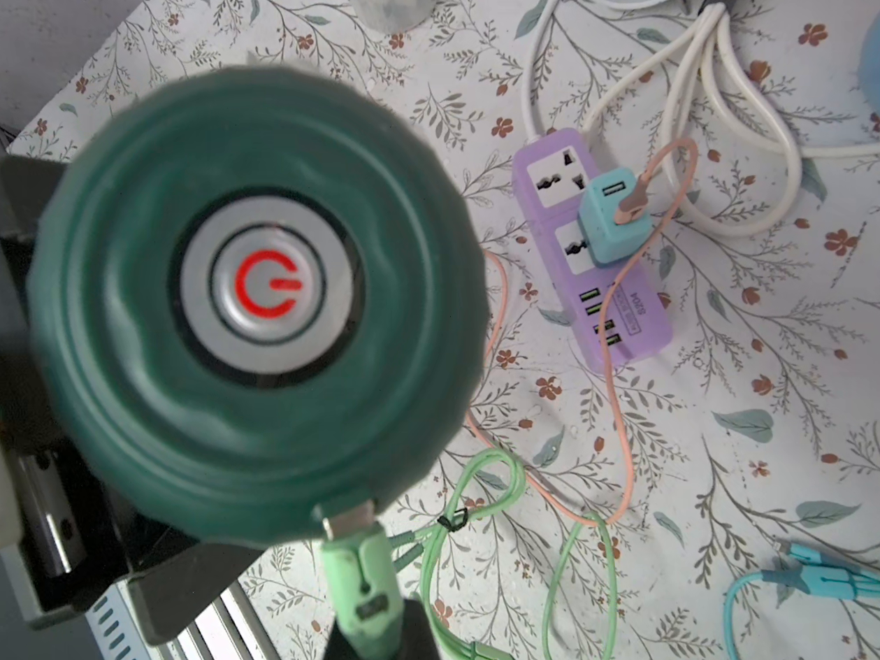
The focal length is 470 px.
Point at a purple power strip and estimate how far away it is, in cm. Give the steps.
Pixel: (556, 171)
Endpoints: (539, 140), (635, 359)
Apparent size = √((635 - 539)² + (359 - 140)²) = 239 px
Actual size ≈ 15.8 cm
Distance from the camera = focal length × actual size / apparent size = 470 × 15.8 / 239 = 31.1 cm
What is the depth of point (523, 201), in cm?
34.7
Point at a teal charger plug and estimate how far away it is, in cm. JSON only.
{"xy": [616, 224], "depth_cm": 27.0}
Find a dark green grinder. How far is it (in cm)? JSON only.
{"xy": [257, 299], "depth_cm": 7.4}
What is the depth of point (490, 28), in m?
0.395
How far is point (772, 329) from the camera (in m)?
0.308
